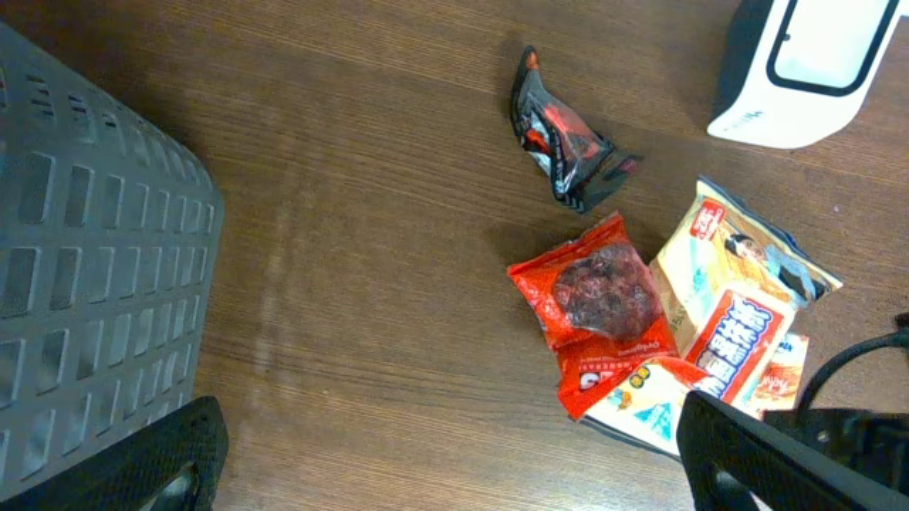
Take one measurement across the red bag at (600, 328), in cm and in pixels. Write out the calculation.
Actual size ≈ 11.2 cm
Opposite edges: (559, 246), (625, 377)
Size in the image = √((625 - 559)² + (377 - 246)²) = 147 px
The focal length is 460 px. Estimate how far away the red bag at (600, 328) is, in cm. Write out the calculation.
Distance = focal length × actual size / size in the image = 460 × 11.2 / 147 = 35.0 cm
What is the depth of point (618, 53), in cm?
39.7
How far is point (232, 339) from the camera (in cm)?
38.7
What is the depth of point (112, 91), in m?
0.382
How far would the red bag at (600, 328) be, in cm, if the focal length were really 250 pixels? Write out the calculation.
Distance = focal length × actual size / size in the image = 250 × 11.2 / 147 = 19.0 cm
